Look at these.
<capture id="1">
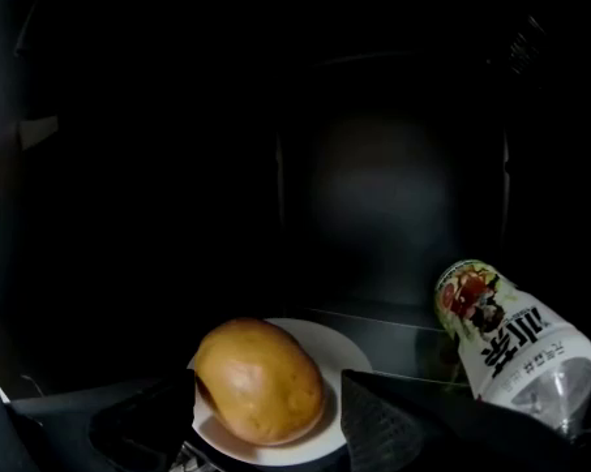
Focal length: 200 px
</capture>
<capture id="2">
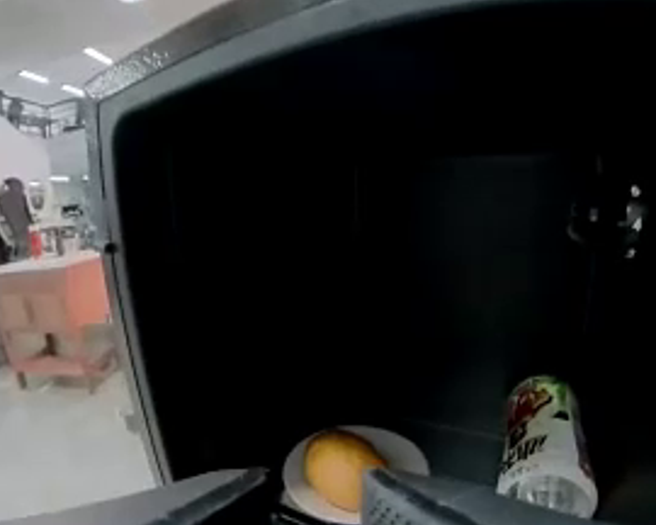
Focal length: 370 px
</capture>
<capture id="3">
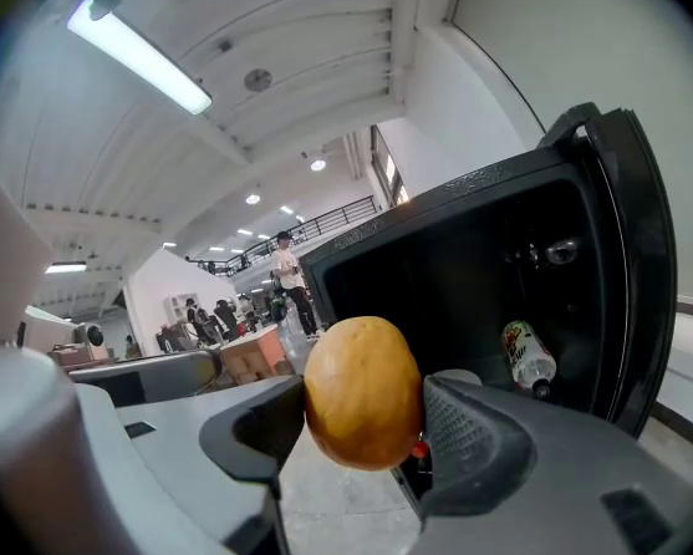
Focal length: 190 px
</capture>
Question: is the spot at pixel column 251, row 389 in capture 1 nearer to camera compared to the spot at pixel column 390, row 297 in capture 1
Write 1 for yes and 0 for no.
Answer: 1

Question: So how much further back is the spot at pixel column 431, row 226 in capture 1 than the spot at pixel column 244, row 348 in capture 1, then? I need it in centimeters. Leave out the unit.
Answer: 15.1

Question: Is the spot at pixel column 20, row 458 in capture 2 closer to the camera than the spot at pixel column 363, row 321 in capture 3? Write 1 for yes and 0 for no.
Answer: 0

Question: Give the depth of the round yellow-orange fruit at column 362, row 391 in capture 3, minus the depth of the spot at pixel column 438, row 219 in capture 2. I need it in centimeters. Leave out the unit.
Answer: -36.3

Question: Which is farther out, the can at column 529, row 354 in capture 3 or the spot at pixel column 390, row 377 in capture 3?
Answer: can at column 529, row 354 in capture 3

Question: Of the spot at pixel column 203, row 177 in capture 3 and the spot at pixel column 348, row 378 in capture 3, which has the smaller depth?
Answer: spot at pixel column 348, row 378 in capture 3

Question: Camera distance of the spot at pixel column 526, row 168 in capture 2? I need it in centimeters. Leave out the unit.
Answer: 38.5

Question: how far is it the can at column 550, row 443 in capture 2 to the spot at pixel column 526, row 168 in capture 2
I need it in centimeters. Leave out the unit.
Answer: 28.5

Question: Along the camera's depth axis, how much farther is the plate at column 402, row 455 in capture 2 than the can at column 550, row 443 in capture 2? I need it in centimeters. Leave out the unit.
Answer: 10.1

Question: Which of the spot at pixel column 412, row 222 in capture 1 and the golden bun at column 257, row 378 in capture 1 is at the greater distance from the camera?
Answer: spot at pixel column 412, row 222 in capture 1

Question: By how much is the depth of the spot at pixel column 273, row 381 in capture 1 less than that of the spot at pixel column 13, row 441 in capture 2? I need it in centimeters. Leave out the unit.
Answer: 136.8

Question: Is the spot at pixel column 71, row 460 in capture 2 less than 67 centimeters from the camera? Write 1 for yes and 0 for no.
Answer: 0

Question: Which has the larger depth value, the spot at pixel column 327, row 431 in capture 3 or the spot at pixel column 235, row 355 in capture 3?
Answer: spot at pixel column 235, row 355 in capture 3

